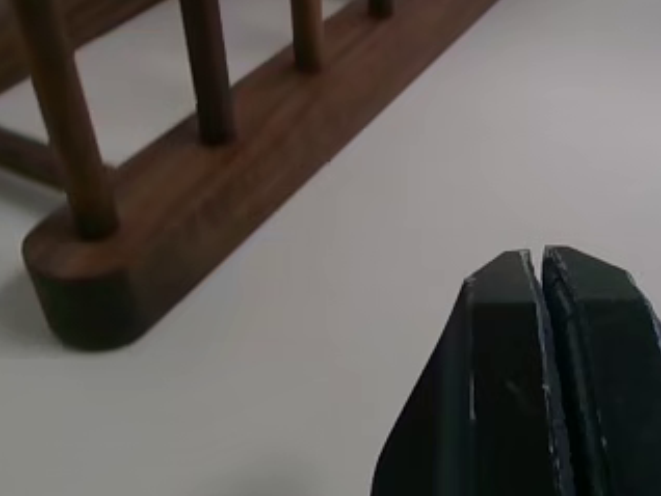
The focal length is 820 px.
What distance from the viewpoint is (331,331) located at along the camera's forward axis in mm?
171

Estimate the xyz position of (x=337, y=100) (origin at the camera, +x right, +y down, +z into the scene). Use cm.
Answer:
(0.2, -3.9, 21.5)

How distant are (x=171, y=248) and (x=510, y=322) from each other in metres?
0.110

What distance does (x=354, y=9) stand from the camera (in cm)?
24.2

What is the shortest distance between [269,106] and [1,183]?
7.0 cm

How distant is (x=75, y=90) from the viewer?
0.516ft

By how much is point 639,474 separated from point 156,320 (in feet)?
0.426

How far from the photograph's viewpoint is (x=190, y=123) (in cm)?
19.9

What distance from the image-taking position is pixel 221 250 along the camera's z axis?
7.42 inches

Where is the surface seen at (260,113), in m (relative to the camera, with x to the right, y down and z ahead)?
(-0.017, -0.033, 0.203)

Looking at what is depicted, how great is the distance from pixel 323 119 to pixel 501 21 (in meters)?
0.099

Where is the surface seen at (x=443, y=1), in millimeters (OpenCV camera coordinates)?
(36, -79, 254)

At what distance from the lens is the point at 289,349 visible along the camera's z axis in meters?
0.168

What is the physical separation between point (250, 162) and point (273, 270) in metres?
0.025

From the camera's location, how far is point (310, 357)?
0.165 m

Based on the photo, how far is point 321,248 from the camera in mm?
191

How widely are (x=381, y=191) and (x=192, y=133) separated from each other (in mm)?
47

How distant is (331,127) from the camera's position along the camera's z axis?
8.45 inches
